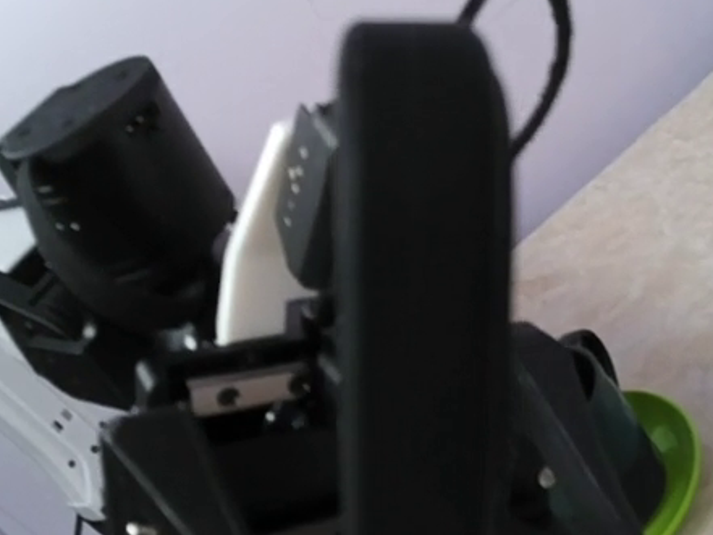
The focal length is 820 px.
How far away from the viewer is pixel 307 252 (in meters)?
0.19

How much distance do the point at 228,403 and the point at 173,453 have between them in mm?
36

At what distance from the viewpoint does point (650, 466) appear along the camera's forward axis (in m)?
0.41

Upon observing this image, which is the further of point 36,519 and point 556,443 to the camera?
point 36,519

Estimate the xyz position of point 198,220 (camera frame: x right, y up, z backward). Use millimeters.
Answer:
(-51, 15, -262)

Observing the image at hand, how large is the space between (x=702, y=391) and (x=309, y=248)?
36.1 cm

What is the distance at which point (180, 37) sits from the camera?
0.71 metres

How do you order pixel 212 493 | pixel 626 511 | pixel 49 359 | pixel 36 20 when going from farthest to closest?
pixel 36 20
pixel 49 359
pixel 626 511
pixel 212 493

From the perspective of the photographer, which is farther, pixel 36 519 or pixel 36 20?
pixel 36 519

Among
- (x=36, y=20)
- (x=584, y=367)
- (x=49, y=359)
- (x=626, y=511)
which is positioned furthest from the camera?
(x=36, y=20)

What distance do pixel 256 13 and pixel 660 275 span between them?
0.41 metres

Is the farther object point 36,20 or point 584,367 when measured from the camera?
point 36,20

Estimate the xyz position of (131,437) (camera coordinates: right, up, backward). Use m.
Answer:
(-0.049, -0.037, -0.175)

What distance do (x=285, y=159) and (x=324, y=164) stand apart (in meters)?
0.02

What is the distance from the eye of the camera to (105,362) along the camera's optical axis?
0.30 meters

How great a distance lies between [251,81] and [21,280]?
444 millimetres

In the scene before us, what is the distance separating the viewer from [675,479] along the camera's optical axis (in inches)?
16.52

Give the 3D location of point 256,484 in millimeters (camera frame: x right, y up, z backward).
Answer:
(-27, -58, -216)

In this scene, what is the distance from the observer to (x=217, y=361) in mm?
213

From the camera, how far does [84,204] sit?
0.807ft

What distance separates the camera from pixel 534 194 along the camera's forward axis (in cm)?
82.2

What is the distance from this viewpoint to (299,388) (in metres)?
0.22

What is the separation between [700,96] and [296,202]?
2.268ft
